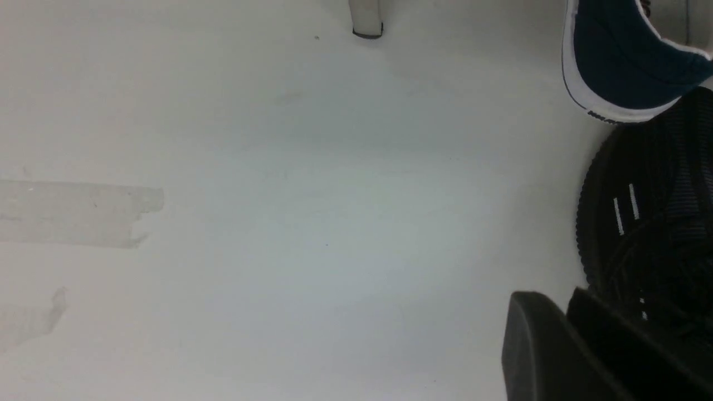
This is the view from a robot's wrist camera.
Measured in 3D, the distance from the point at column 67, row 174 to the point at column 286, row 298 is 19.2 cm.
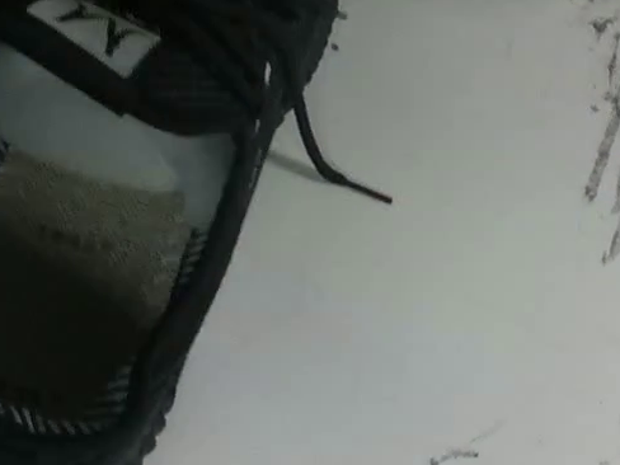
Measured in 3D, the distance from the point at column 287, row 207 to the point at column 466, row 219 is 6.2 cm.
